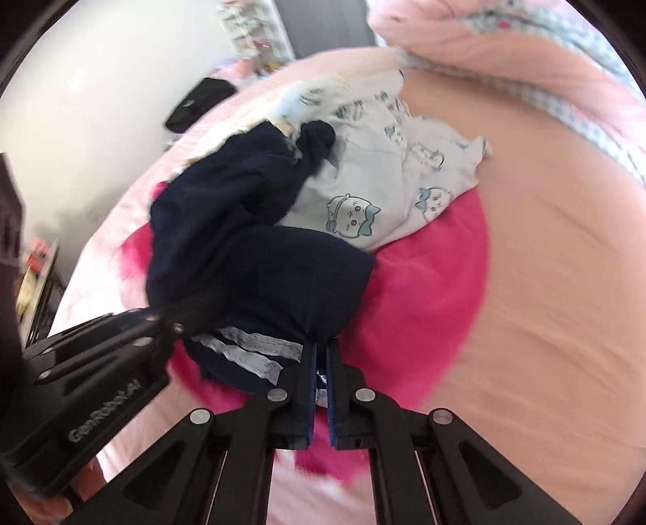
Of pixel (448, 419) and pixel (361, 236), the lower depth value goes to pixel (448, 419).
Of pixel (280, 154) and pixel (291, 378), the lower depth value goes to pixel (291, 378).
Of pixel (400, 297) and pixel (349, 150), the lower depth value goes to pixel (400, 297).
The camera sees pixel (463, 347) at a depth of 13.5 cm.
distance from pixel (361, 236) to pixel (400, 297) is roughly 4.3 cm
